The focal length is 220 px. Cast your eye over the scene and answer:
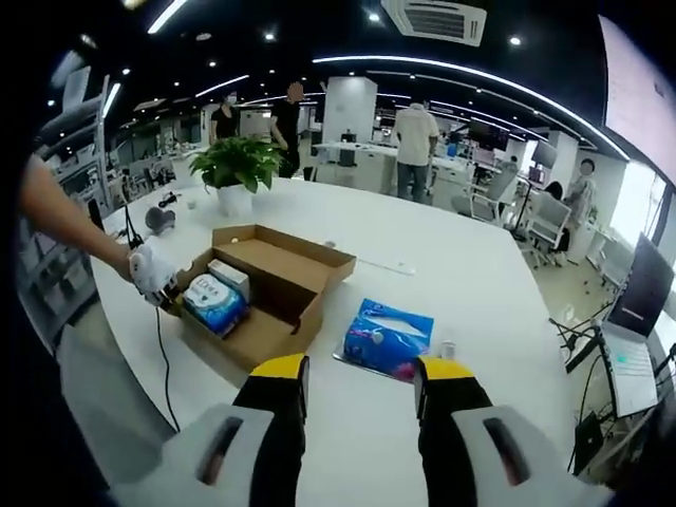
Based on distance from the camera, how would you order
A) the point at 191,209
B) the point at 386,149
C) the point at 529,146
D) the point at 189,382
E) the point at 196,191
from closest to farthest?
the point at 189,382, the point at 191,209, the point at 196,191, the point at 386,149, the point at 529,146

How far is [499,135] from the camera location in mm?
2331

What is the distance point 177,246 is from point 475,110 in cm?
651.7

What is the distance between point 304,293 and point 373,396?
201 millimetres

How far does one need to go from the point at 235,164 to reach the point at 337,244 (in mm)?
472

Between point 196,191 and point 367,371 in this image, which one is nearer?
point 367,371

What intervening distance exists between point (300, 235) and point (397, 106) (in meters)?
6.080

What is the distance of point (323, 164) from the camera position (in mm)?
4764

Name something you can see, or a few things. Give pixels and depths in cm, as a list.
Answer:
- blue tissue pack (389, 338): 31.6 cm
- potted plant (238, 164): 66.0 cm
- wipes pack (214, 303): 33.2 cm

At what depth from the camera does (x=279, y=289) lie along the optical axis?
0.379 meters

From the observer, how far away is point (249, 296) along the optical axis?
0.415 m

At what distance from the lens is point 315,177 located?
12.792ft

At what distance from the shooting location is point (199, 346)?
31.3 cm

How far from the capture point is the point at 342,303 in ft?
1.503

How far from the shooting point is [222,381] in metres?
0.272

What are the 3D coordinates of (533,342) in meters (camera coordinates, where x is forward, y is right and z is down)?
(0.375, 0.426, 0.201)

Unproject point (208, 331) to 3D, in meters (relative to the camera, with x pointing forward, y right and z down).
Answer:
(0.272, -0.223, 0.110)

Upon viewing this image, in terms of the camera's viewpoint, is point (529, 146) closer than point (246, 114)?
Yes
